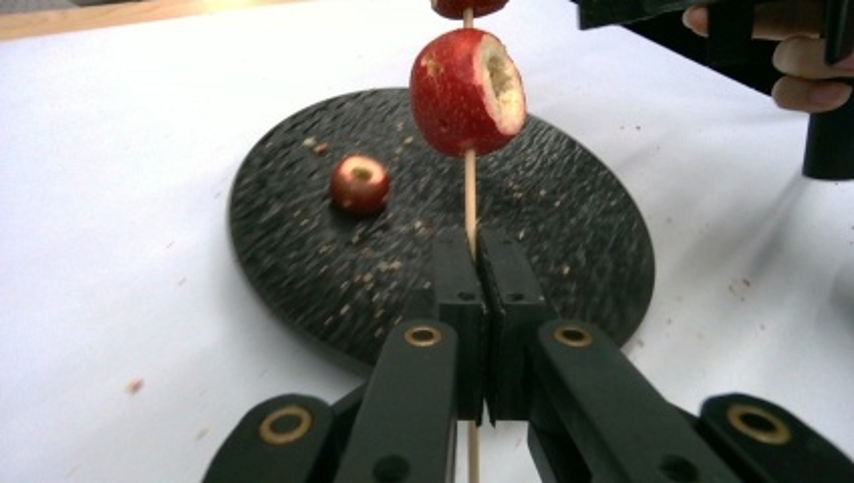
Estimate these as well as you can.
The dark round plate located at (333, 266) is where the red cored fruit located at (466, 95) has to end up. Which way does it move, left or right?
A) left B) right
A
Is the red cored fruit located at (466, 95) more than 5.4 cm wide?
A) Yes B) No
B
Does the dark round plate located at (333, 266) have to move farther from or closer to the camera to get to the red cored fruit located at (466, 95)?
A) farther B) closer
B
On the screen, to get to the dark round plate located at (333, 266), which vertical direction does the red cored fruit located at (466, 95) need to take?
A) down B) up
A
